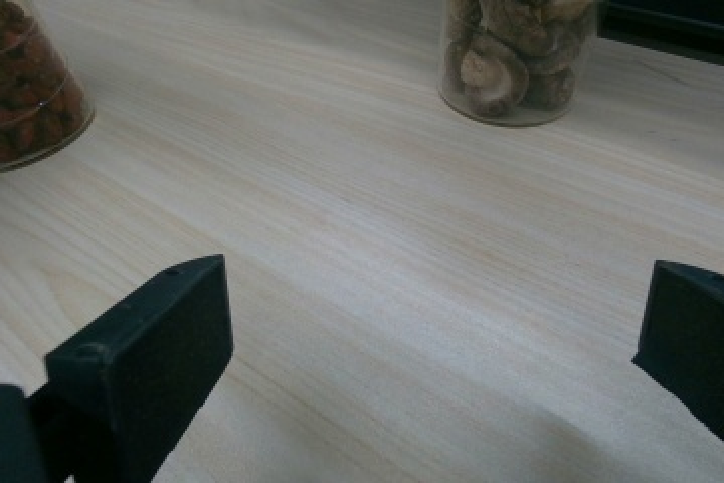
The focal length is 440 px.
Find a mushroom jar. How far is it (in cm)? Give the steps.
Position in the image: (517, 43)
Endpoints: (441, 62), (584, 62)
Size in pixels = 584 - 441 = 143 px
Actual size ~ 5.9 cm
Depth = focal length * actual size / size in pixels = 440 * 5.9 / 143 = 18.2 cm
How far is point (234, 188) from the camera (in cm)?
16.7
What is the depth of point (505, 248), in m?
0.147
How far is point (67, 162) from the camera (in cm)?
17.8
